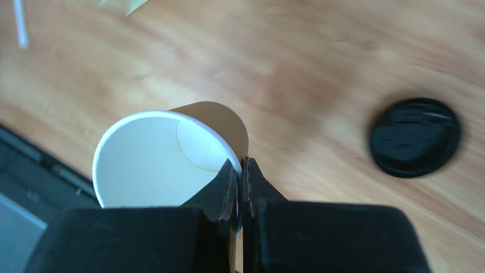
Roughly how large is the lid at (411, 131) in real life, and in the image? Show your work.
True span ~ 8.4 cm
Opposite edges: (397, 102), (432, 171)
Apparent span = sqrt((432 - 397)**2 + (171 - 102)**2) = 77 px
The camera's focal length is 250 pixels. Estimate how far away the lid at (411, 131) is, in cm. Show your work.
Distance = focal length * true span / apparent span = 250 * 8.4 / 77 = 27.3 cm
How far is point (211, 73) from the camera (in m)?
0.31
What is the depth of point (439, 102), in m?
0.24
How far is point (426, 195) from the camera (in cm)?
28.3
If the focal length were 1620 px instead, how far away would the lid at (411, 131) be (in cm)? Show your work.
Distance = focal length * true span / apparent span = 1620 * 8.4 / 77 = 176.7 cm
